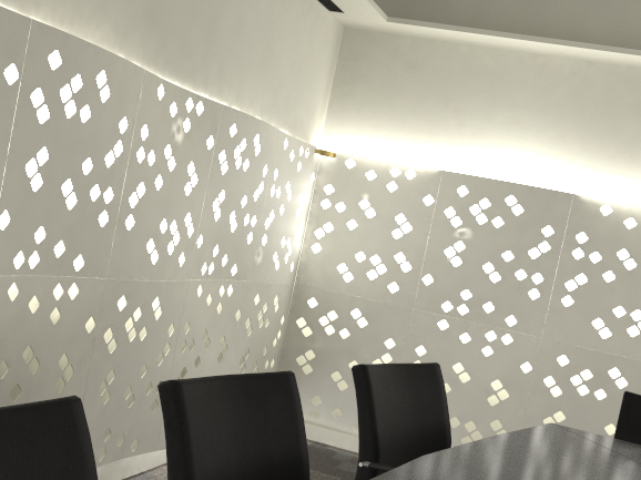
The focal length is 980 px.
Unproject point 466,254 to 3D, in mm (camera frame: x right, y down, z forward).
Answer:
(665, 67, 4498)

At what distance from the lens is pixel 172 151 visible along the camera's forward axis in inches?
130

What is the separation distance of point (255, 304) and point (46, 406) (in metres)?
3.19

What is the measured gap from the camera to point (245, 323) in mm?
4397

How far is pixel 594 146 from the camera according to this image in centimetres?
449

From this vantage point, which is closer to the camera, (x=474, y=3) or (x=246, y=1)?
(x=246, y=1)

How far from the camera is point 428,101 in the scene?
15.5 ft

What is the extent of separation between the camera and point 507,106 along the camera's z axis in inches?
182

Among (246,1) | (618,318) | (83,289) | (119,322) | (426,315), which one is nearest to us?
(83,289)

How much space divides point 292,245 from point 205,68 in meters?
1.24

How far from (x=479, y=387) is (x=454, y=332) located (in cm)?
28

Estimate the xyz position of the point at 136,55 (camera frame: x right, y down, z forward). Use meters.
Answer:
(-0.57, -0.57, 3.08)

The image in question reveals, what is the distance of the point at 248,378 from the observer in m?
1.83

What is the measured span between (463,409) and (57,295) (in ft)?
7.22

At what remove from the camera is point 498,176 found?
4612mm

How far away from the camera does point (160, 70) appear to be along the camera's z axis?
3.24 meters

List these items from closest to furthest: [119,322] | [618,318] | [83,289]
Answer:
[83,289], [119,322], [618,318]

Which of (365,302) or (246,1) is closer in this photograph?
(246,1)

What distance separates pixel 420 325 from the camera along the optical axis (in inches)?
179

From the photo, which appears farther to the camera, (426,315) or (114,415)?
(426,315)

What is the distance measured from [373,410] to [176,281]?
141 centimetres

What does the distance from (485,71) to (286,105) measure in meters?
0.98

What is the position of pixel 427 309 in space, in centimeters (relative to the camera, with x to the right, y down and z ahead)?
(49, 32, 454)
